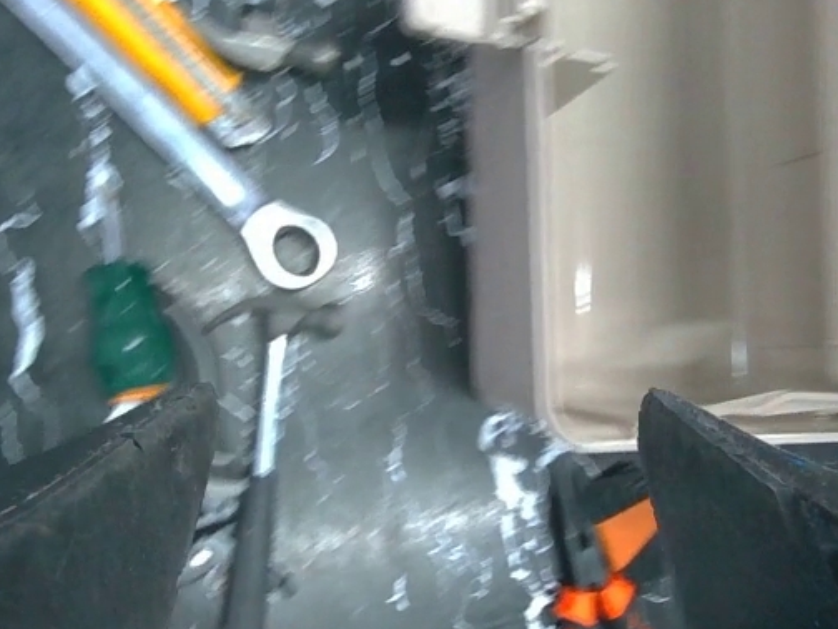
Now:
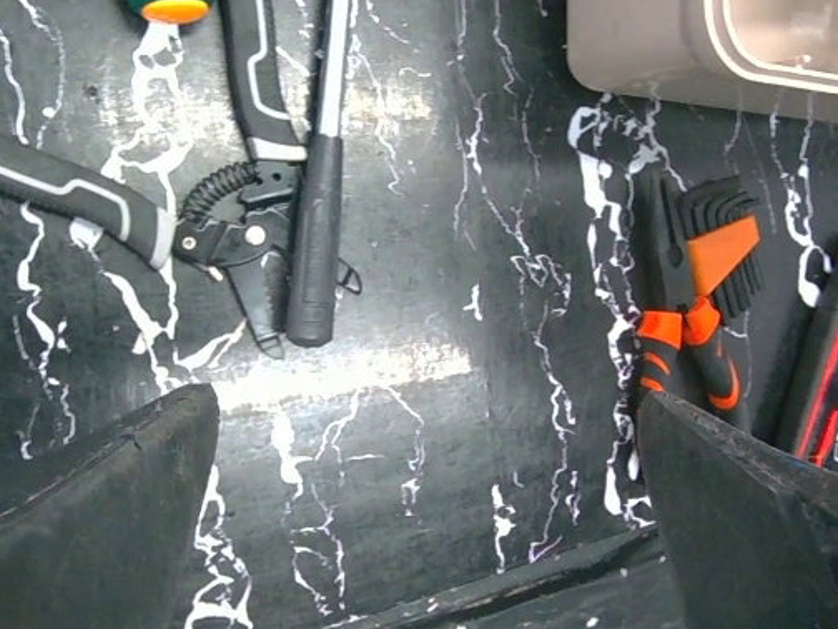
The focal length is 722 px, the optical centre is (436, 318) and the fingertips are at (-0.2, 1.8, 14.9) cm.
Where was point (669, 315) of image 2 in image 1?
[582, 594]
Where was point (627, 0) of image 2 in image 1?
[504, 361]
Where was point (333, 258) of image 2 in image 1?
[267, 569]
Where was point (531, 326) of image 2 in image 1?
[451, 612]
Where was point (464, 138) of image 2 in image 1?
[384, 456]
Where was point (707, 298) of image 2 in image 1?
[618, 575]
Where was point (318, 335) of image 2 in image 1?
out of view
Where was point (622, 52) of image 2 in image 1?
[504, 398]
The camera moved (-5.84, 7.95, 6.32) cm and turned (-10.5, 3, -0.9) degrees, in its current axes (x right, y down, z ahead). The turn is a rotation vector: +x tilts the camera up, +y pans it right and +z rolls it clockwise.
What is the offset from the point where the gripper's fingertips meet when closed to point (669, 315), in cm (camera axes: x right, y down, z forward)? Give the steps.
Same point in image 1: (582, 594)
Lens distortion: small
Without the rotation = (582, 594) rotated by (10.5, -3, 0.9) degrees = (534, 451)
Disparity in y = 451 − 315 = 136 px
Pixels from centre = 451 − 318 = 133 px
Depth = (focal length × move down − pixels from centre × move ahead) / disparity = (722 × 7.95 − 133 × 6.32) / 136 = (5739.9 − 840.56) / 136 = 4899.34 / 136 = 36.0 cm
Right of the camera = (x − centre x) × depth / focal length = (669 − 436) × 36.0 / 722 = 11.6 cm
Down from the camera = (y − centre y) × depth / focal length = (315 − 318) × 36.0 / 722 = -0.1 cm
Offset = (right, down, depth) − fingertips = (11.6, -0.1, 36.0) − (-0.2, 1.8, 14.9) = (11.8, -1.9, 21.1) cm
Between the fingers? no
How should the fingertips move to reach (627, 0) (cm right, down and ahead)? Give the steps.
Same point in image 1: (504, 361)
Lens distortion: small
Without the rotation = (504, 361) rotated by (10.5, -3, 0.9) degrees = (467, 229)
Disparity in y = 229 − 0 = 229 px
Pixels from centre = 229 − 318 = -89 px
Depth = (focal length × move down − pixels from centre × move ahead) / disparity = (722 × 7.95 − (-89) × 6.32) / 229 = (5739.9 − (-562.48)) / 229 = 6302.38 / 229 = 27.5 cm
Right of the camera ≈ 7.4 cm
Down from the camera ≈ -12.2 cm
Offset = (right, down, depth) − fingertips = (7.4, -12.2, 27.5) − (-0.2, 1.8, 14.9) = (7.6, -14.0, 12.6) cm
Between the fingers? no
